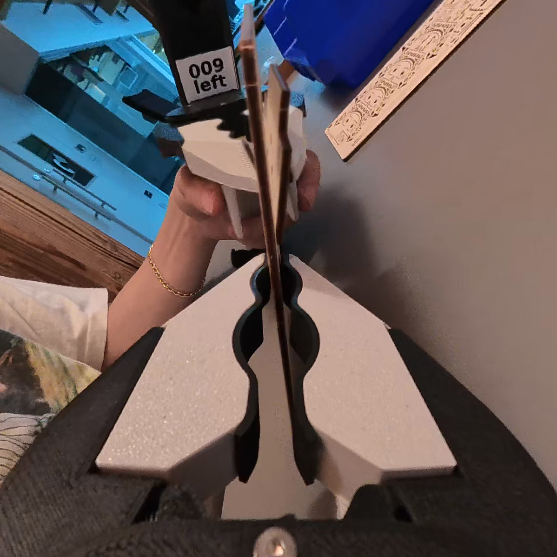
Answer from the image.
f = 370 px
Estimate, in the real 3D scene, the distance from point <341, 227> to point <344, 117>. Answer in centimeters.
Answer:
15.5 centimeters
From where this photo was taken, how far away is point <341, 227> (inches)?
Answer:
10.4 inches
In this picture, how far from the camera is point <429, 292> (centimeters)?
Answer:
17.0 centimeters
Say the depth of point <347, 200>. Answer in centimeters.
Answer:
27.7 centimeters
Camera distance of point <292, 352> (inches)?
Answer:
8.7 inches
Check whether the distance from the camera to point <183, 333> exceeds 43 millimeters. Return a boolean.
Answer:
true
